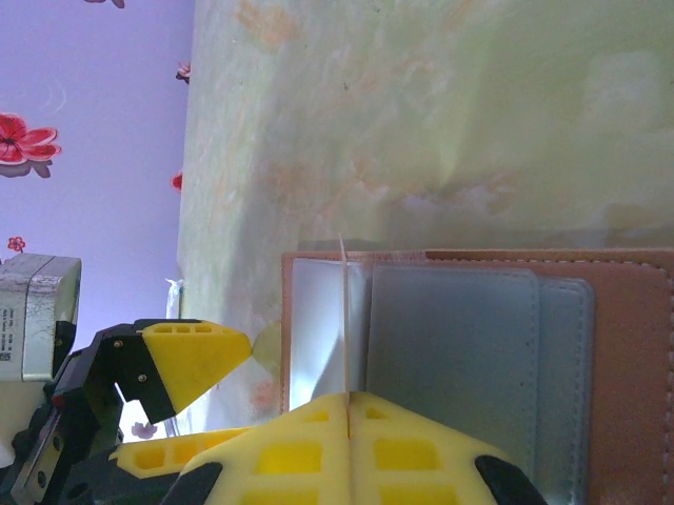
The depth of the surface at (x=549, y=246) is 85 millimeters.
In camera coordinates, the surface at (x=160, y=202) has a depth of 654 millimeters.
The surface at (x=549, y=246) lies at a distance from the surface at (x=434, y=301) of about 30 millimeters.
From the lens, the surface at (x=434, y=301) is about 103 millimeters away.
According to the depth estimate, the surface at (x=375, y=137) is 147 millimeters from the camera.
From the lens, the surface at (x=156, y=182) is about 649 millimeters away.
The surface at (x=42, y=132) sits 575 millimeters from the camera.
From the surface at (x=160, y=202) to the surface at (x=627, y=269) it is 679 millimeters.
